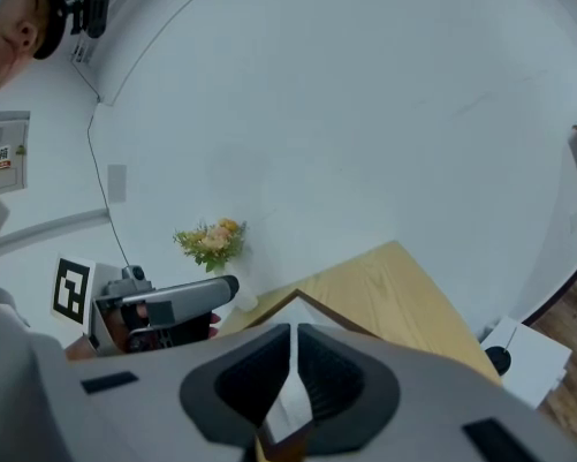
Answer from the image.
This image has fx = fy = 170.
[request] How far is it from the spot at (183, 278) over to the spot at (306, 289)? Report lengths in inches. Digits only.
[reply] 22.7
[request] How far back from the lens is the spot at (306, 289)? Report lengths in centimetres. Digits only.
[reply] 46.0
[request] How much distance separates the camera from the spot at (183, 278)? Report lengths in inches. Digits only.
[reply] 27.5
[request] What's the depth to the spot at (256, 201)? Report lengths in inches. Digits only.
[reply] 20.3
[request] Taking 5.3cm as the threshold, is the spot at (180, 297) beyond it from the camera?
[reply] Yep
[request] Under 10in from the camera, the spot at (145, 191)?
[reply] Nope
